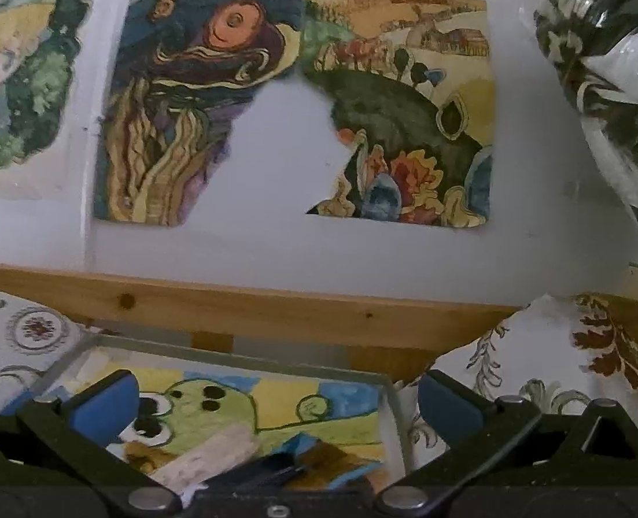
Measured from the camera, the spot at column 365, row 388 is 471 millimeters away.
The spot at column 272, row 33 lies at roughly 519 millimeters from the camera.
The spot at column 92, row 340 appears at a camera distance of 456 millimeters.
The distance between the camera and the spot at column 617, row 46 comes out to 281 millimeters.
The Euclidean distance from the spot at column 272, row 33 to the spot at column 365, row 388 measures 463 millimeters.
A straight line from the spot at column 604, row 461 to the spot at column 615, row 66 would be 390 millimeters long.
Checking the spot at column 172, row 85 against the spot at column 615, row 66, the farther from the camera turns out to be the spot at column 172, row 85.
